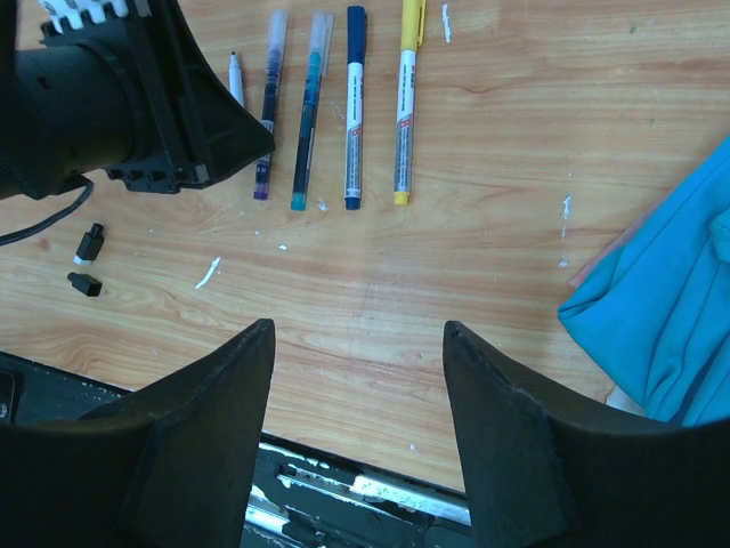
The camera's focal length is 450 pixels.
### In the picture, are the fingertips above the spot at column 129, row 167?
No.

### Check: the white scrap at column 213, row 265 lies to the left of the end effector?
Yes.

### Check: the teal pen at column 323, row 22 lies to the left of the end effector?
Yes.

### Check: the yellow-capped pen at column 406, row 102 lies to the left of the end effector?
No.

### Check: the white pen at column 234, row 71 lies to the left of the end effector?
Yes.

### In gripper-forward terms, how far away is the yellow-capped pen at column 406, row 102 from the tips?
Approximately 18.5 cm.

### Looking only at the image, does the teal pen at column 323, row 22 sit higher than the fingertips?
Yes.

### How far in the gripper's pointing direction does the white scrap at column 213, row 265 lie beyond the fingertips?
Approximately 14.9 cm.

